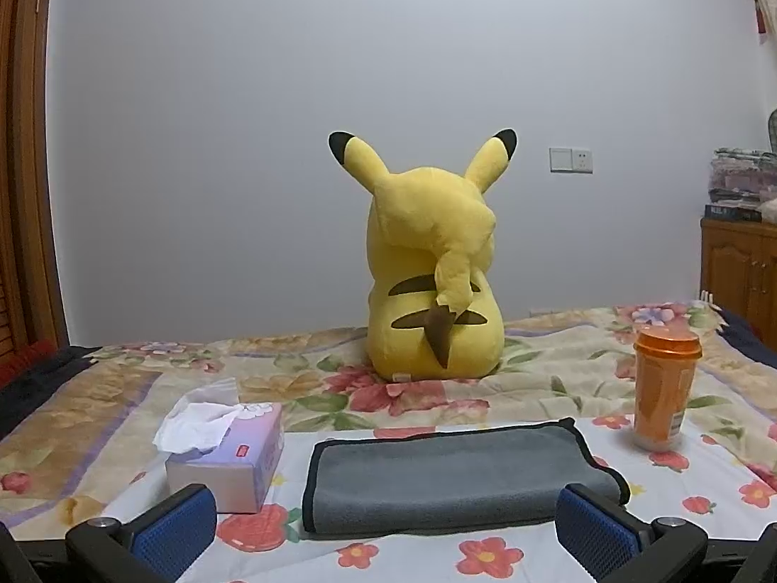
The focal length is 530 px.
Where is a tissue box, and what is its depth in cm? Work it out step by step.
Pixel: (236, 472)
Edge pixels: (221, 442), (258, 509)
Span in pixels = √((258 − 221)² + (509 − 442)²) = 77 px
True span ≈ 7.4 cm
Depth = focal length × true span / span in pixels = 530 × 7.4 / 77 = 50.9 cm
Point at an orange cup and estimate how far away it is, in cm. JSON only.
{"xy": [670, 353], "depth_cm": 52.1}
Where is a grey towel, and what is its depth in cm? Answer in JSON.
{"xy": [477, 478], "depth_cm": 51.2}
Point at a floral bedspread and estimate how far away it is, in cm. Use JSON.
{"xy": [55, 472], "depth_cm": 55.5}
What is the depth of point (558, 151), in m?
1.76
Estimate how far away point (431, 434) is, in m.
0.63
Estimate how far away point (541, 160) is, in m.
1.77
